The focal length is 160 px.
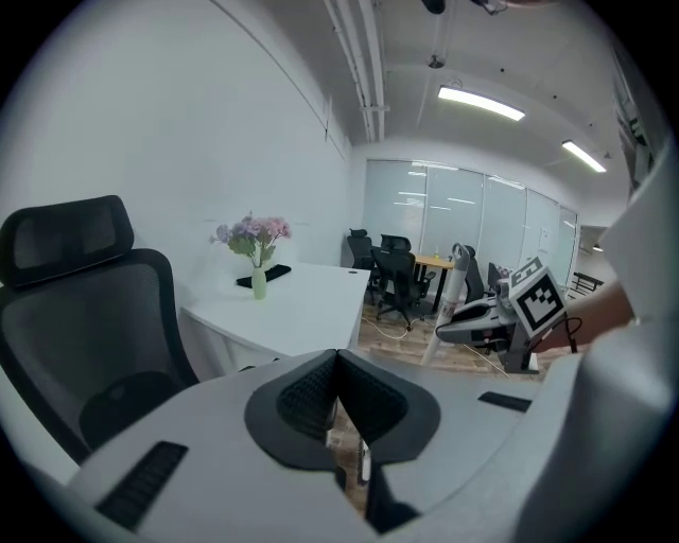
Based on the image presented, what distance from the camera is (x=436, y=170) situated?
225.6cm

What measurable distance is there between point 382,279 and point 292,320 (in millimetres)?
1504

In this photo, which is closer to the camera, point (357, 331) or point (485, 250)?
point (357, 331)

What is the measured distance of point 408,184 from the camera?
2445mm

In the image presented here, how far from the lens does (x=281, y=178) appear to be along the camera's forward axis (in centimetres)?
92.3

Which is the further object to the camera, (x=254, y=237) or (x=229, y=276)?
(x=229, y=276)

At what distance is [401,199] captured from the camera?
254.8 centimetres

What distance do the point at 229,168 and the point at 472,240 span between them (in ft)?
11.241

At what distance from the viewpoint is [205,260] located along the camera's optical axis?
1.747ft

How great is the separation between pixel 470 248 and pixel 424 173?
1.591 m

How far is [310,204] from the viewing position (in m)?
1.370

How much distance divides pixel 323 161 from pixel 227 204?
127.4cm

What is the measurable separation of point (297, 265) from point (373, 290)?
174.0 centimetres

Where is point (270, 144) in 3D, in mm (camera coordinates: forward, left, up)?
(745, 393, 745)

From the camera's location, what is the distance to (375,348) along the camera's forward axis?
1.436 m

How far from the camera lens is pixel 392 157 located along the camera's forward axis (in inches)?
93.84

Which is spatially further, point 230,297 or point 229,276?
point 229,276

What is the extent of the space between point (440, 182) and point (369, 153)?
4.461 ft

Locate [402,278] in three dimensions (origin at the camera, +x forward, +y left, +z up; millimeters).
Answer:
(1586, -672, -62)

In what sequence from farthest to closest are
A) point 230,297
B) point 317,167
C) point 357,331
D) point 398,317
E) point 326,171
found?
point 398,317 → point 326,171 → point 317,167 → point 357,331 → point 230,297

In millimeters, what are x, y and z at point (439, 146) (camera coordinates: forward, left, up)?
(2120, -1814, 2236)

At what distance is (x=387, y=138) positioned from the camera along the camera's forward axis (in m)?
2.307

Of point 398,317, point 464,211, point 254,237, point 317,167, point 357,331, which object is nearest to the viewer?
point 254,237
